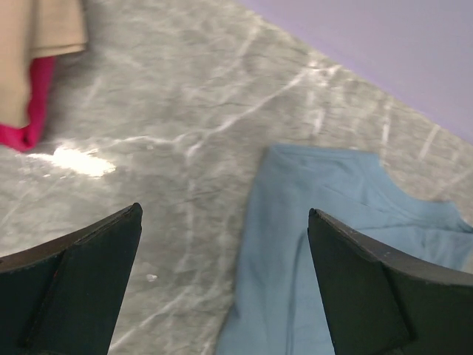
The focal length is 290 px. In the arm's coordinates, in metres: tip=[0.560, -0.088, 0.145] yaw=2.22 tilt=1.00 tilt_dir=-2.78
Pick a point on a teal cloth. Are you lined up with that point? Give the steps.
Teal cloth: pixel (276, 317)
Where the gripper would land if lowered straight down: (176, 205)
Offset right in the image ≈ 0.107 m
Offset up in the image ≈ -0.116 m
Image right, in the arm's axes = (cos(yaw), sin(yaw)) = (cos(2.22), sin(2.22)) = (-0.605, 0.797)
Image up, in the arm's axes = (-sin(yaw), cos(yaw)) = (-0.797, -0.605)
Move = offset right × image right + offset up × image up = 0.107 × (-0.605, 0.797) + (-0.116) × (-0.797, -0.605) = (0.028, 0.155) m
Target = tip + move = (0.560, -0.088) + (0.028, 0.155) = (0.588, 0.067) m
Distance to move = √(0.028² + 0.155²) = 0.158 m
Lined up (within 0.02 m)? 0.158 ≥ 0.02, so no
